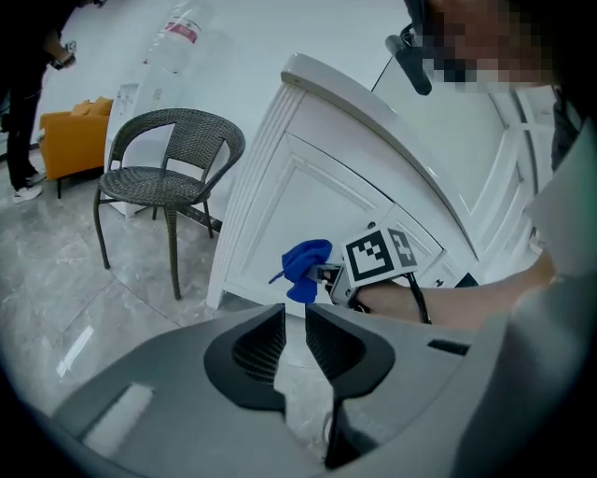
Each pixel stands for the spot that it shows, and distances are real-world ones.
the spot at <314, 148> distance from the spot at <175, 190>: 45.7 cm
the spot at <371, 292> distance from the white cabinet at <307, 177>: 24.2 cm
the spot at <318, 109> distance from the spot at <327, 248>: 27.9 cm
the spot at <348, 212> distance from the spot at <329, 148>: 14.5 cm
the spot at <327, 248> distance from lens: 28.9 cm
